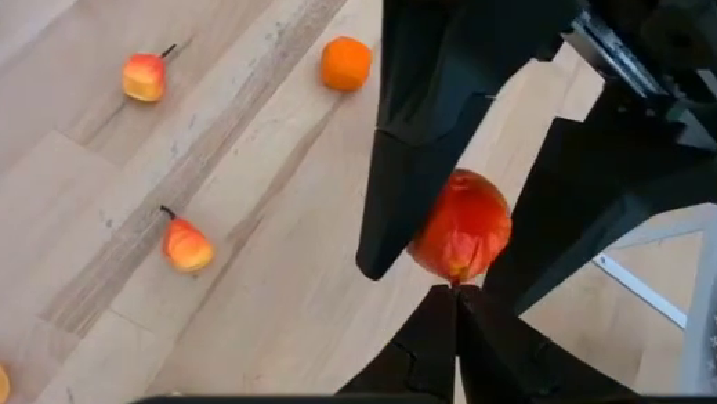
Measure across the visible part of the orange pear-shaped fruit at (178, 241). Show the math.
Actual span ≈ 2.3 cm
Opposite edges: (166, 255), (193, 227)
Span in pixels = sqrt((193 - 166)^2 + (255 - 227)^2) = 39 px
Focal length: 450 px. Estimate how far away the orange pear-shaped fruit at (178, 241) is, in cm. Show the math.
Depth = focal length * actual span / span in pixels = 450 * 2.3 / 39 = 26.5 cm
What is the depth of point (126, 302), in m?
0.28
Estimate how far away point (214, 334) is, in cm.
29.5
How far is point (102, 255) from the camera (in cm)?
27.9
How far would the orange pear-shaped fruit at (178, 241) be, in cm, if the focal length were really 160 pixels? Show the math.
Depth = focal length * actual span / span in pixels = 160 * 2.3 / 39 = 9.4 cm
